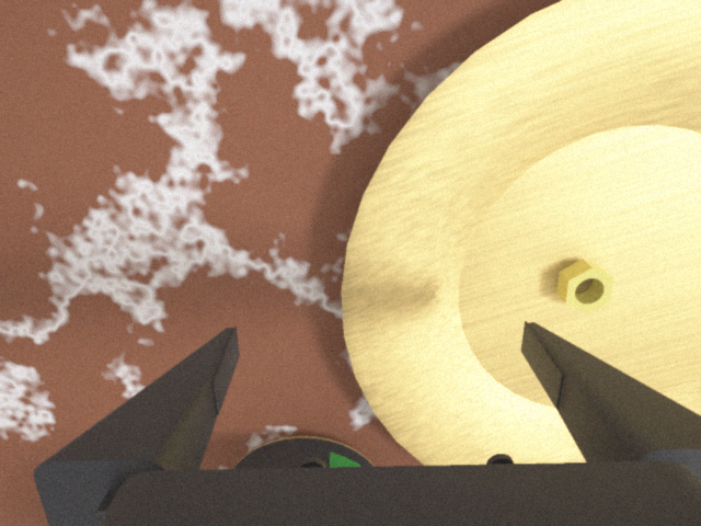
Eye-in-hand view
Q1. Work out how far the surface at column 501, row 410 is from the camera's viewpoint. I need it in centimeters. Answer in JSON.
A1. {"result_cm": 21}

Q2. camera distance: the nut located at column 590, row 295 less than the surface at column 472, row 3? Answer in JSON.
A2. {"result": false}

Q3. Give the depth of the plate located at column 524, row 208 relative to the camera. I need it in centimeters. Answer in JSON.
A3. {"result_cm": 18}

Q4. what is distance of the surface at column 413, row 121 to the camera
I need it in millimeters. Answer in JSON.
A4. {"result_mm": 153}

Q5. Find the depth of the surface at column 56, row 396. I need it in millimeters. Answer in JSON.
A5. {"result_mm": 211}

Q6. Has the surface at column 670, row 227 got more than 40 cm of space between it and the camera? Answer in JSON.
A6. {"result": false}

